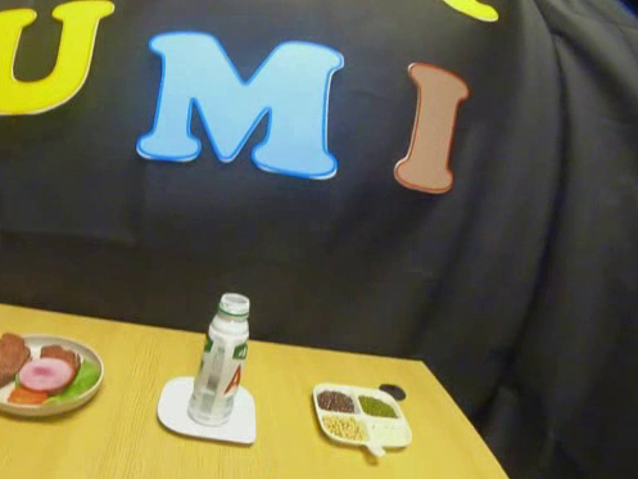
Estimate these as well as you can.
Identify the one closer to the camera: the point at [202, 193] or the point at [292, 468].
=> the point at [292, 468]
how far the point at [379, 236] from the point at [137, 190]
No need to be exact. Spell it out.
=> forty-seven centimetres
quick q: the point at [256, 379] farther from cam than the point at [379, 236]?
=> no
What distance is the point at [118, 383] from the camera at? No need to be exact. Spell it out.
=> fifty-five centimetres
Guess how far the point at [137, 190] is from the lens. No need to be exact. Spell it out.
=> seventy-two centimetres
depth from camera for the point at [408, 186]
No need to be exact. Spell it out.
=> eighty-three centimetres
